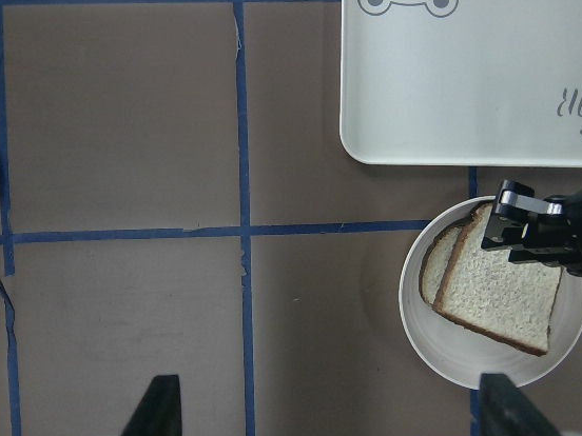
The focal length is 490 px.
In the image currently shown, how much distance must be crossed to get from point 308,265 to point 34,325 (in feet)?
0.944

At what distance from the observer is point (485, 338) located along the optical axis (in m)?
0.524

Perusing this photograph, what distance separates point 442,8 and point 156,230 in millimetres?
374

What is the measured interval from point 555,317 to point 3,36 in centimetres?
63.7

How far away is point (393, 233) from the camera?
1.692 ft

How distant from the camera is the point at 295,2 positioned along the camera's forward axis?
499 millimetres

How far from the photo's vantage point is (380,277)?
517 mm

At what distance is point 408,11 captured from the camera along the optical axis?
1.651 ft

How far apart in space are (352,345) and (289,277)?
99 mm

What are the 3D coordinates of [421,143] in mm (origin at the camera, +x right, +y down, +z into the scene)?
(136, -78, 510)

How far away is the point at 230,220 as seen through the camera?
50.6 centimetres

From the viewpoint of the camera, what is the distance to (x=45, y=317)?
500mm

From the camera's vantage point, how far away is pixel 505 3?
508mm

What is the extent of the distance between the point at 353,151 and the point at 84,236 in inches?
11.38

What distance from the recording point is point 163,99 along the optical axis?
497mm

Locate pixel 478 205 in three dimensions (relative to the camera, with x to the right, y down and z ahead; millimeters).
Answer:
(190, -12, 498)

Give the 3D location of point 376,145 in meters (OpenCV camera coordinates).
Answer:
(0.089, -0.075, 0.508)

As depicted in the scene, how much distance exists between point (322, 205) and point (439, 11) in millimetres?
236
